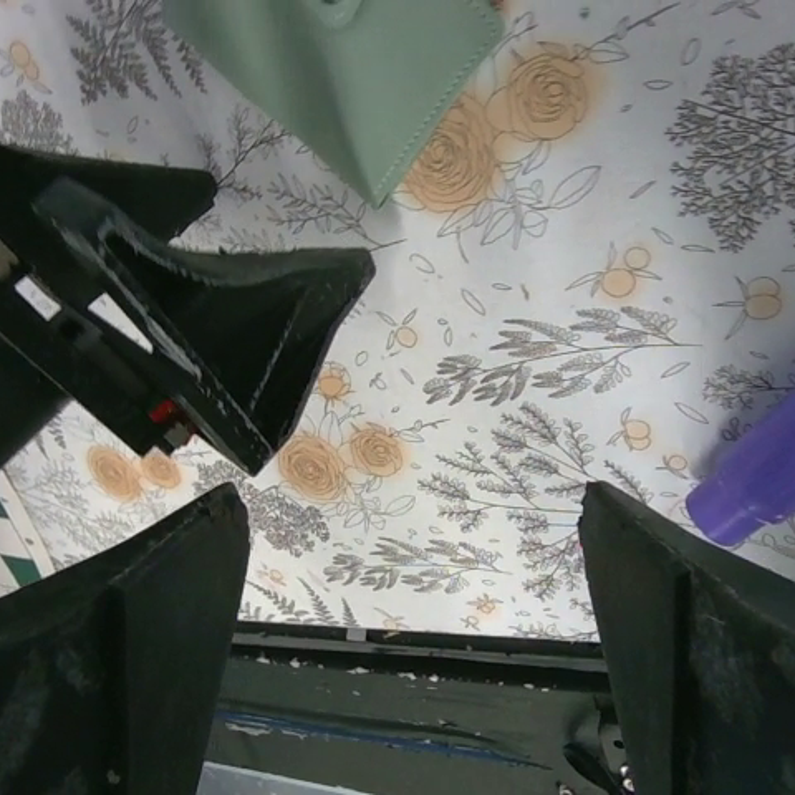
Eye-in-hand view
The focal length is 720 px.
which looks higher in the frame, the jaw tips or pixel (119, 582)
The jaw tips
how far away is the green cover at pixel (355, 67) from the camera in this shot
Approximately 239 millimeters
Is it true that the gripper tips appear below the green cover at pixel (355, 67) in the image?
Yes
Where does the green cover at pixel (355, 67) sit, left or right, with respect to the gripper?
Left
